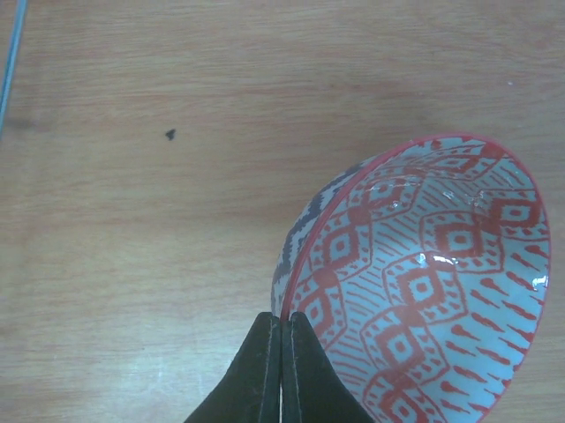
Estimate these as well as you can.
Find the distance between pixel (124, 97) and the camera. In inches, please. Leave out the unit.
7.0

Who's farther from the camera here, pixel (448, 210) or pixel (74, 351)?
pixel (74, 351)

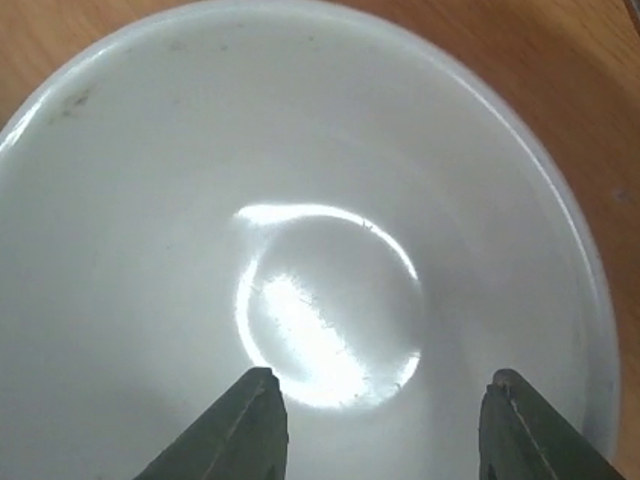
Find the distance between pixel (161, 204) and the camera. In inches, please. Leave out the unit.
5.5

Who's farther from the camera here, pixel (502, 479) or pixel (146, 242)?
pixel (146, 242)

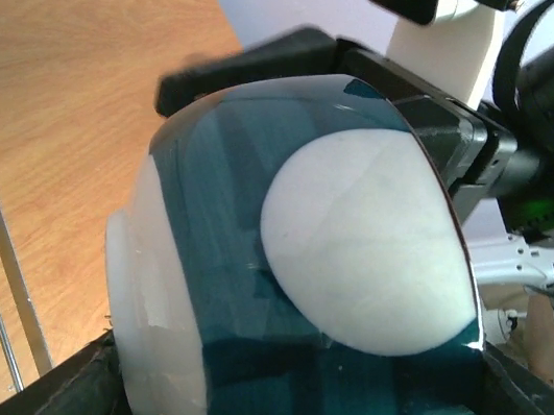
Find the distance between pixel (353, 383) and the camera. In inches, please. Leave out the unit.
2.6

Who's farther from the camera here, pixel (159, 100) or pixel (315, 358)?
pixel (159, 100)

